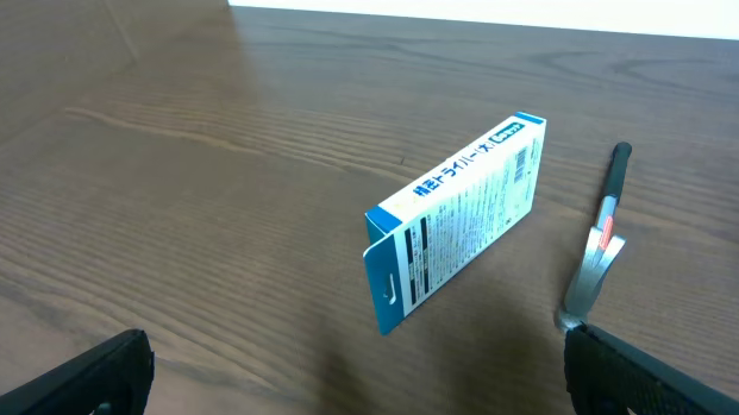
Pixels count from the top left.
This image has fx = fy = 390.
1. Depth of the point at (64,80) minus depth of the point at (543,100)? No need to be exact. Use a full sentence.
Along the optical axis, the point at (64,80) is offset behind the point at (543,100) by 7 cm.
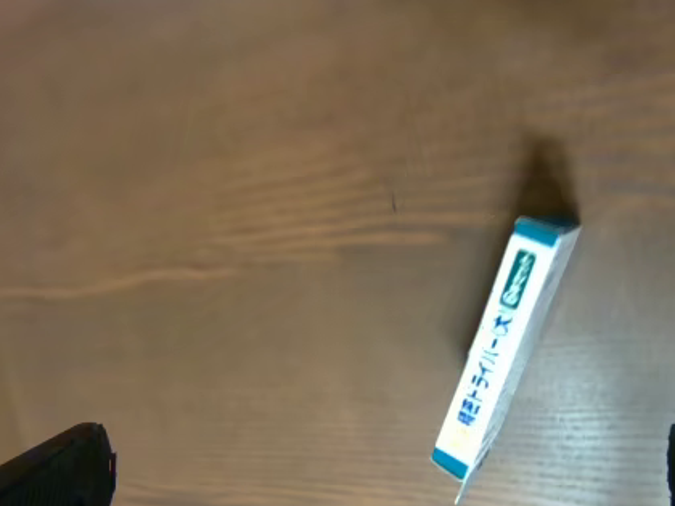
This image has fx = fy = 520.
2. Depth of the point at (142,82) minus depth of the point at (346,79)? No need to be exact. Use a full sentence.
Along the optical axis, the point at (142,82) is offset behind the point at (346,79) by 8 cm.
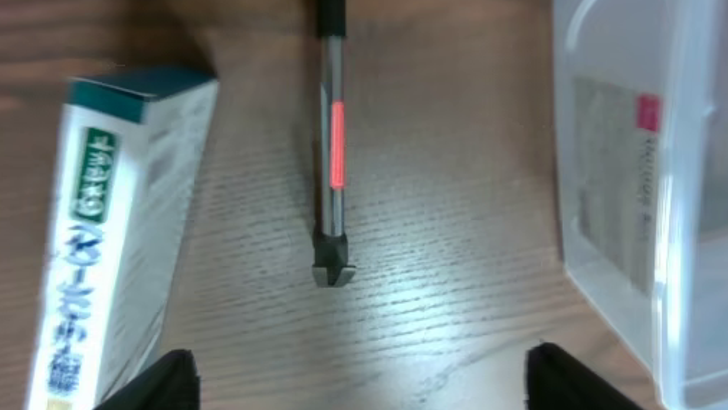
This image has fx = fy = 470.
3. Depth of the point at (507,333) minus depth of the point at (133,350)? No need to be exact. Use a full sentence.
Along the optical axis, the point at (507,333) is offset behind the point at (133,350) by 8 cm.
